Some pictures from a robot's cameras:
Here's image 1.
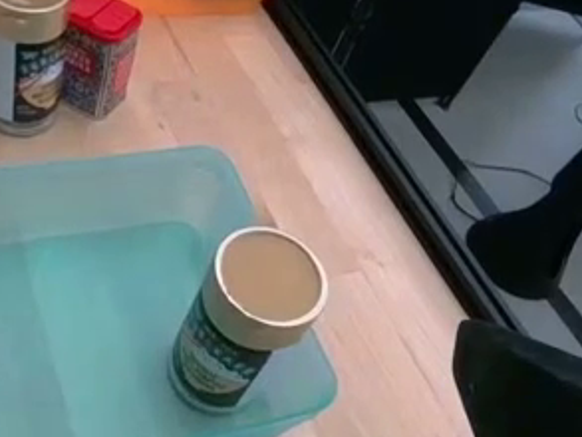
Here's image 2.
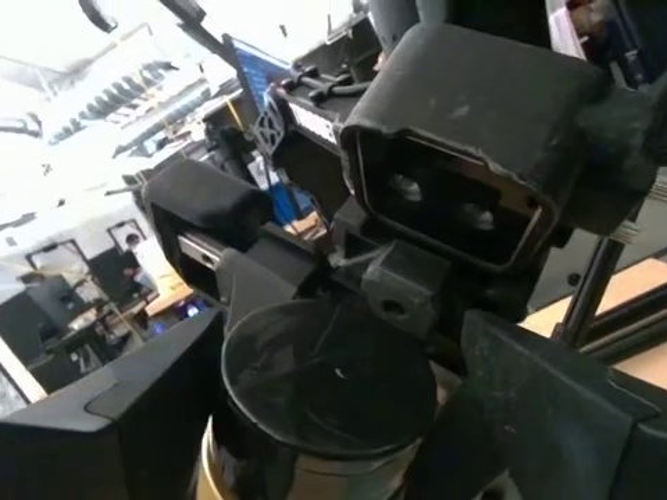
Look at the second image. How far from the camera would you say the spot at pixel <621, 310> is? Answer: around 54.4 centimeters
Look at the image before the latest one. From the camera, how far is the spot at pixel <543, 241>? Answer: around 170.1 centimeters
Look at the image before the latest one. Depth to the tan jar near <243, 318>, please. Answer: around 30.1 centimeters
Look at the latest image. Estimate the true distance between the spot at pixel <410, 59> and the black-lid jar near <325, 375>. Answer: around 7.3 centimeters
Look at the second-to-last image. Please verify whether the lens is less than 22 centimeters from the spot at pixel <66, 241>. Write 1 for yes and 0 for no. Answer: 0
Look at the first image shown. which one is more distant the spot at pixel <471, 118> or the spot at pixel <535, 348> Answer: the spot at pixel <471, 118>
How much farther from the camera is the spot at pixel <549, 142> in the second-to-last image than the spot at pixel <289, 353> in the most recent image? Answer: 220.0 centimeters
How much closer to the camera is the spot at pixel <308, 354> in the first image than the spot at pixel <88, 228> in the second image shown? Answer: 393.4 centimeters
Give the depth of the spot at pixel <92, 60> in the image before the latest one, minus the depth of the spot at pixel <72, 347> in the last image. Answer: -321.7 centimeters
